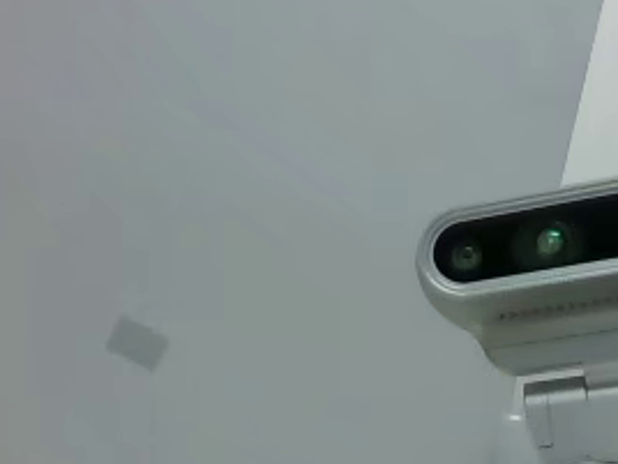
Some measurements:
1. distance camera the surface at 296,301
Use inches.
29.9
2. For this image, determine the depth of the surface at 356,414. Use inches.
29.6
3. If I'm looking through this camera, how far away is the surface at 434,211 (inches)?
30.1
4. Can you tell how far the surface at 171,91 is from the camera (inches)?
30.3
5. What's the z-distance of the surface at 397,418 from the camera (inches)?
29.7
6. What's the depth of the surface at 84,294 in this frame (inches)?
29.9
7. Give me the direct distance from the surface at 462,132 to the surface at 296,301. Use inches.
5.0
